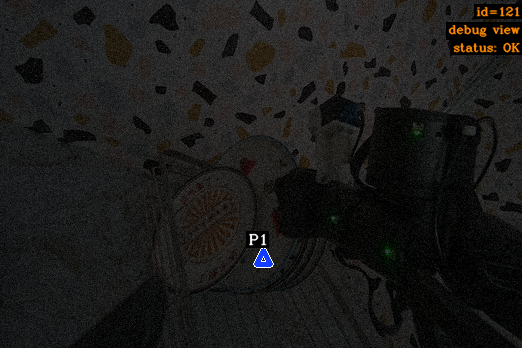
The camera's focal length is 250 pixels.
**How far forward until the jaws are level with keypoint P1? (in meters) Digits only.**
0.179

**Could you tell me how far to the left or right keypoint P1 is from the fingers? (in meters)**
left 0.030

